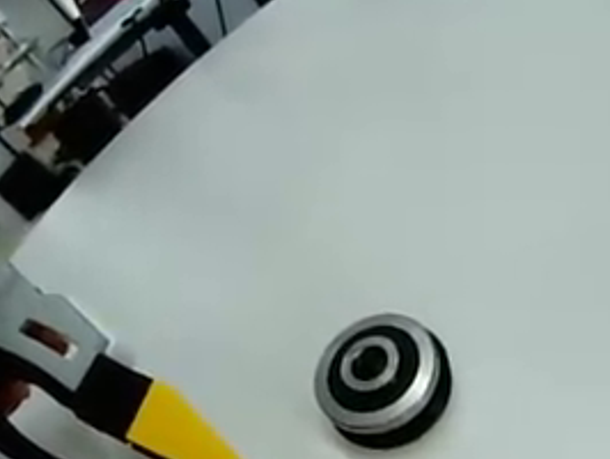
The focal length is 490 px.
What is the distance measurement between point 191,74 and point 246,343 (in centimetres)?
49.8

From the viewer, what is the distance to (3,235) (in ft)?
10.324

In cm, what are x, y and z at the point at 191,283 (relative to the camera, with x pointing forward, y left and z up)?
(26.6, 6.4, -3.0)

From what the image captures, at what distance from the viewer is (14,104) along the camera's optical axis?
737 mm

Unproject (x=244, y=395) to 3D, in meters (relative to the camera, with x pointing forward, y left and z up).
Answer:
(0.190, 0.025, -0.068)

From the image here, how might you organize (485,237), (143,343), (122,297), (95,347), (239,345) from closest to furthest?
1. (95,347)
2. (485,237)
3. (239,345)
4. (143,343)
5. (122,297)

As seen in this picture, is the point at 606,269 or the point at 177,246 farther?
the point at 177,246

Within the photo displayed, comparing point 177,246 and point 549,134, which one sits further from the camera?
point 177,246

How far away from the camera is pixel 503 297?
6.52 inches

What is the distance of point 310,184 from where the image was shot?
0.910 feet

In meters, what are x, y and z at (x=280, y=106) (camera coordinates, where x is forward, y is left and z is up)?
(0.383, 0.018, 0.099)

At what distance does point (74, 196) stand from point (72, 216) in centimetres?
5.8

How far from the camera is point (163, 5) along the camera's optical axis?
0.636 m

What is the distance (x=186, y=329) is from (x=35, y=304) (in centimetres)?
10.2

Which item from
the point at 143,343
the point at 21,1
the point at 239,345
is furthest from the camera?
the point at 21,1

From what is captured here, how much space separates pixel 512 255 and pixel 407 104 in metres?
0.146

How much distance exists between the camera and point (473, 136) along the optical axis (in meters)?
0.240

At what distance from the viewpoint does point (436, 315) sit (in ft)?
0.572

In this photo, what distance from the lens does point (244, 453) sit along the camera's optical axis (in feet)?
0.554

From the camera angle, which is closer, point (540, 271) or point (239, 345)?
point (540, 271)

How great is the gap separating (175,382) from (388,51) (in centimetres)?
29.1

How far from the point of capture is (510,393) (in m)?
0.139

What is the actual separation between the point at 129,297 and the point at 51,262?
177mm
